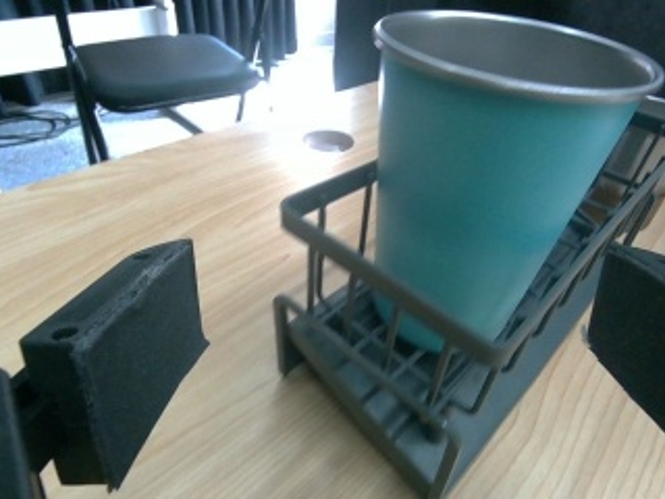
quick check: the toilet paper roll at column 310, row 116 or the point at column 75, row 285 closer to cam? not in this picture
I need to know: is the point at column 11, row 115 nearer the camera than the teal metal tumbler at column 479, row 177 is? nope
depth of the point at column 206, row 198 approx. 35 cm
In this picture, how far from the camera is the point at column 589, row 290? approx. 26 cm
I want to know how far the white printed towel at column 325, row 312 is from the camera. not found
